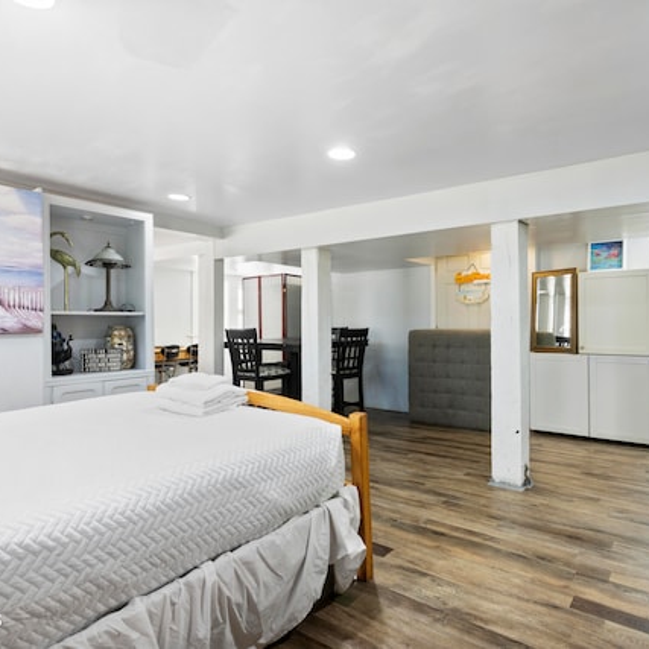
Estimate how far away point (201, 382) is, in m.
2.484
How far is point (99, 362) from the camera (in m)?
3.703
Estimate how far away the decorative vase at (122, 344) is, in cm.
386.1
